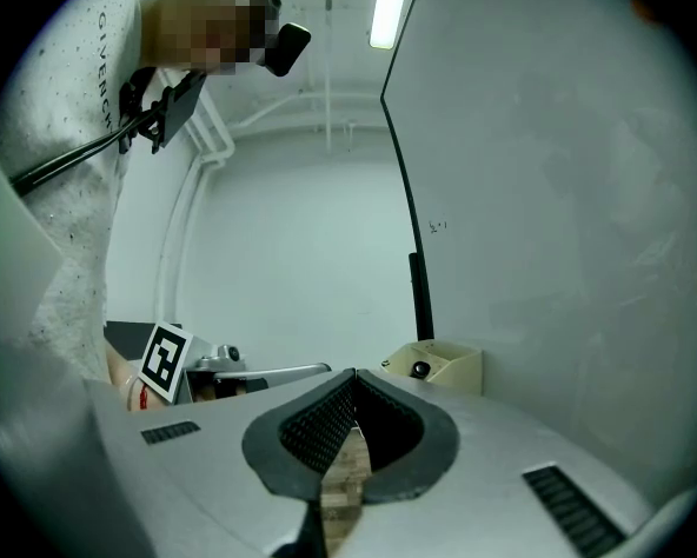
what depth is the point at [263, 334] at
1506 millimetres
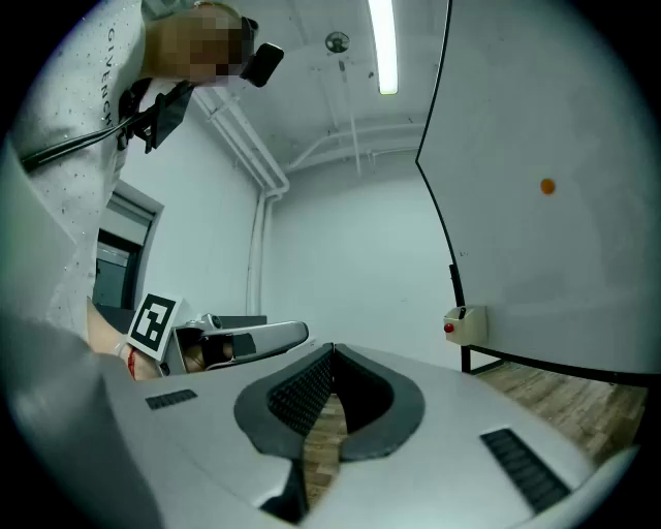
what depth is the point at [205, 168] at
1269 millimetres
